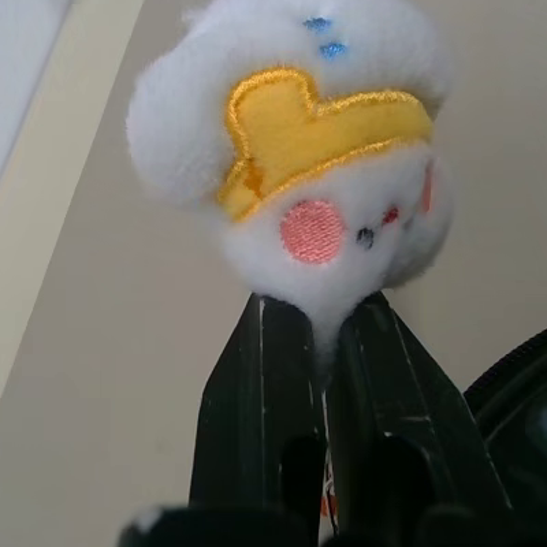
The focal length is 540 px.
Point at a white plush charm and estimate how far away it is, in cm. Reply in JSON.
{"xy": [285, 121], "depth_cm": 7.7}
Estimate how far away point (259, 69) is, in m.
0.078
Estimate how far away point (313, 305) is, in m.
0.076
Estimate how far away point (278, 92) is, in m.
0.077
